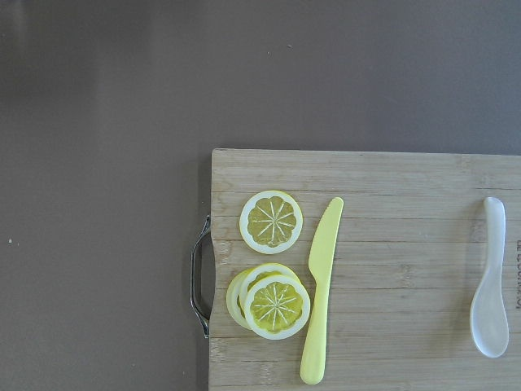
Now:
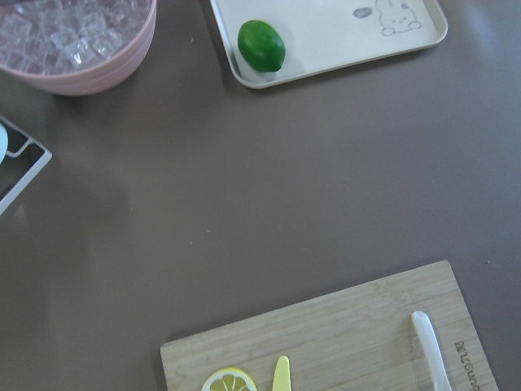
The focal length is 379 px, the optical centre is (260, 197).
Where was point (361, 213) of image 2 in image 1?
[467, 78]
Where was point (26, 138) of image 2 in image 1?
out of view
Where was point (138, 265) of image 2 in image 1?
[207, 57]
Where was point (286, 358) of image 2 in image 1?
[341, 201]
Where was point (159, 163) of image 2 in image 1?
out of view
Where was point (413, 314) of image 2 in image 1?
[488, 198]
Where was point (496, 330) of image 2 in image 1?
out of view
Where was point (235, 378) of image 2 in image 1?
[284, 203]
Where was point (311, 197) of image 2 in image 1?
[418, 42]
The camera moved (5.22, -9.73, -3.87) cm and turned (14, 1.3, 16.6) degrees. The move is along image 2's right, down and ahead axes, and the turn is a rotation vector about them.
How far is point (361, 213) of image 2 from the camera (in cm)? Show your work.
In image 1: (467, 78)
Lens distortion: small
With the camera's turn undone = (467, 78) rotated by (-14, -1.3, -16.6) degrees = (417, 125)
Shift in y = 125 - 213 = -88 px
Pixels from centre = 125 - 197 = -72 px
Depth = (focal length * move down - pixels from centre * move ahead) / shift = (379 * (-9.73) - (-72) * (-3.87)) / (-88) = (-3687.67 - 278.64) / (-88) = -3966.31 / (-88) = 45.1 cm
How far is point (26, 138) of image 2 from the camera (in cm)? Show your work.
In image 1: out of view, so can't triangulate
Depth: about 43.4 cm
